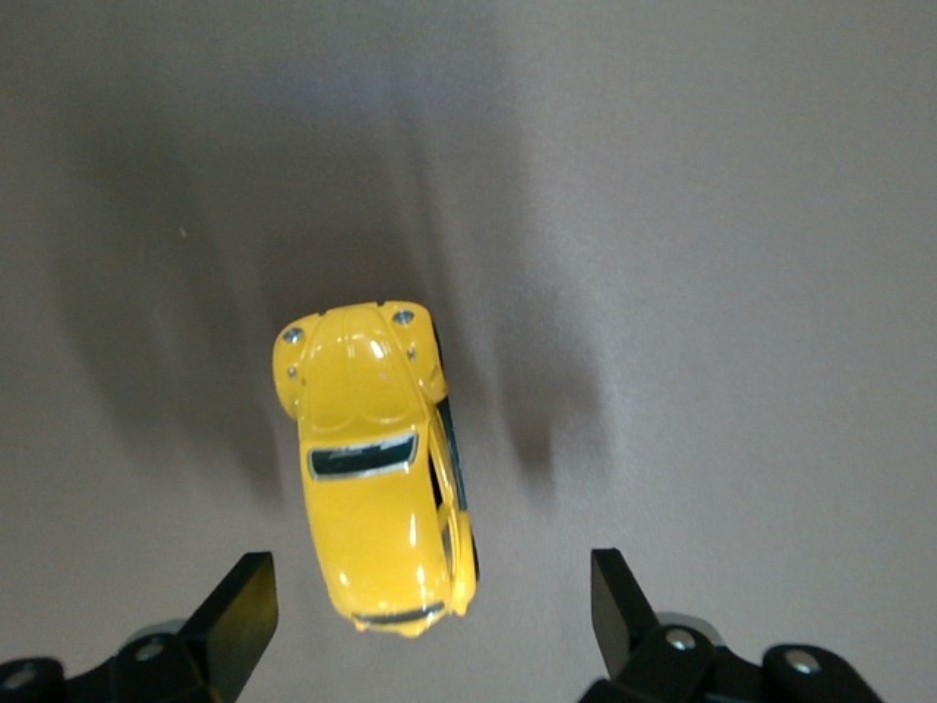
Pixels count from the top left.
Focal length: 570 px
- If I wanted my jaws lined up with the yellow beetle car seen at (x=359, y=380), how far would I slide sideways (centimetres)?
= 1.7 to the left
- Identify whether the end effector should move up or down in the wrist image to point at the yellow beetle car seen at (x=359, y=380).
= up
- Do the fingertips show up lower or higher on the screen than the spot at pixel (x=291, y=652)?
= higher
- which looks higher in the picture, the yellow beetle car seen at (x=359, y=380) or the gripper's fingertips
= the yellow beetle car seen at (x=359, y=380)
